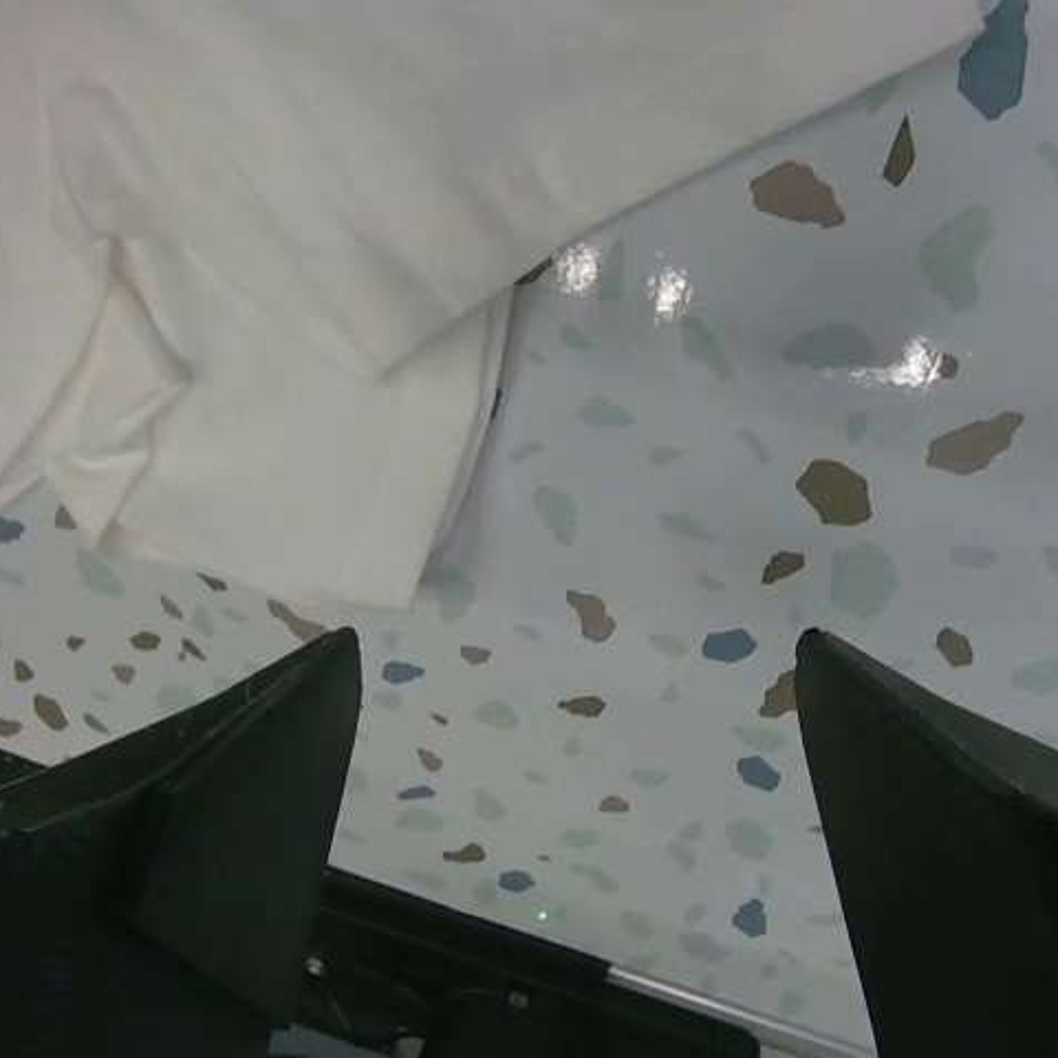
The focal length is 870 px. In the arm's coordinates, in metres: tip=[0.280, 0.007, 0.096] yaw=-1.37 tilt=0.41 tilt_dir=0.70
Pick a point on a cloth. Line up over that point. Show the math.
Cloth: pixel (109, 177)
Going straight down, the gripper lands at: (651, 444)
Gap right in the picture ≈ -0.130 m
Gap up in the picture ≈ 0.064 m
Picture right, in the arm's axes = (cos(yaw), sin(yaw)) = (cos(-1.37), sin(-1.37)) = (0.199, -0.980)
Picture up, in the arm's axes = (-sin(yaw), cos(yaw)) = (0.980, 0.199)
Move = gap right × picture right + gap up × picture up = -0.130 × (0.199, -0.980) + 0.064 × (0.980, 0.199) = (0.037, 0.140) m
Target = tip + move = (0.280, 0.007) + (0.037, 0.140) = (0.317, 0.147) m
Distance to move = √(0.037² + 0.140²) = 0.145 m
Lined up before the move (within 0.02 m)? 0.145 ≥ 0.02, so no
